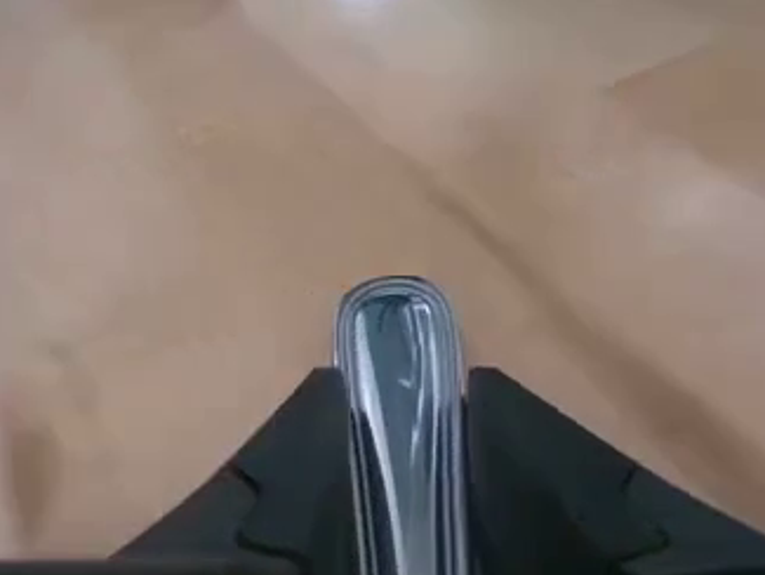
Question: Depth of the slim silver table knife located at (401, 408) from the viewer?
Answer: About 3.8 in.

